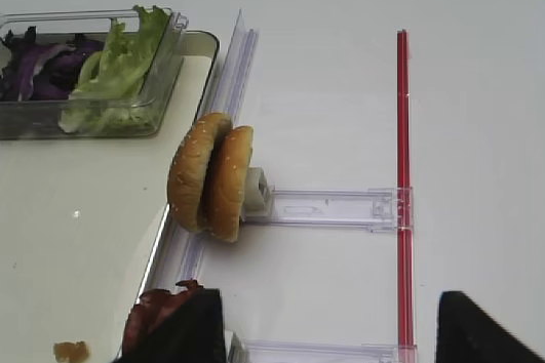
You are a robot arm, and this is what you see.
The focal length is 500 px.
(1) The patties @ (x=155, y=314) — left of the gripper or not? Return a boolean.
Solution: true
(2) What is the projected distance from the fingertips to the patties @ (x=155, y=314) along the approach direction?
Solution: roughly 0.153 metres
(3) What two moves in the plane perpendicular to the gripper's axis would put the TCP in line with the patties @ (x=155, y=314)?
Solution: left by 0.104 metres / down by 0.104 metres
